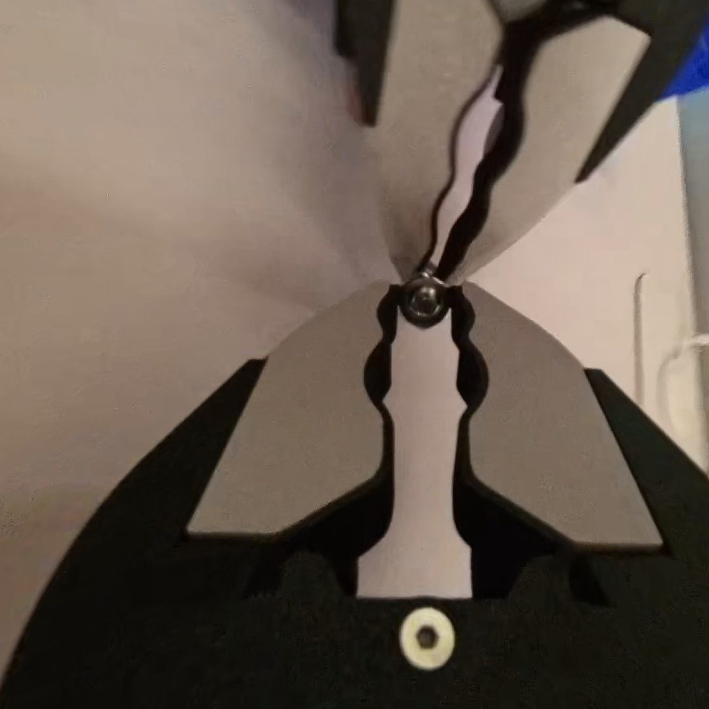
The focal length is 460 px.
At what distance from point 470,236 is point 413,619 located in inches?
4.46

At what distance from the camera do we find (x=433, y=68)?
10.7cm

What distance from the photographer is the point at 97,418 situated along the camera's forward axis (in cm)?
13.2

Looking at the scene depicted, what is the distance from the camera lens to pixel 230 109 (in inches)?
6.29

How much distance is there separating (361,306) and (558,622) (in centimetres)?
7.6

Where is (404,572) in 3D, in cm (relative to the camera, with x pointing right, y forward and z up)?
(2.2, 18.9, -8.5)

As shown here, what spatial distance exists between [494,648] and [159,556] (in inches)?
1.69

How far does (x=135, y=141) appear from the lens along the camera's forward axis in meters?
0.14

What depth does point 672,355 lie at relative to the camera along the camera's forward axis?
0.41 m

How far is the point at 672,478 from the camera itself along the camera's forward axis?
0.212 ft

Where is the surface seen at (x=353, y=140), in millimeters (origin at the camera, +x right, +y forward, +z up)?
(1, 192, 92)

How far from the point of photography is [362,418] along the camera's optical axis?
81 mm

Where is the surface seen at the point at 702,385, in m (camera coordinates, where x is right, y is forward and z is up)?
(0.408, 0.483, -0.036)

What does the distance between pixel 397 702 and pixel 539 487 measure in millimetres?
33

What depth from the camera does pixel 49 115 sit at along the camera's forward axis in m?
0.13

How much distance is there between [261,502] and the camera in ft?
0.23
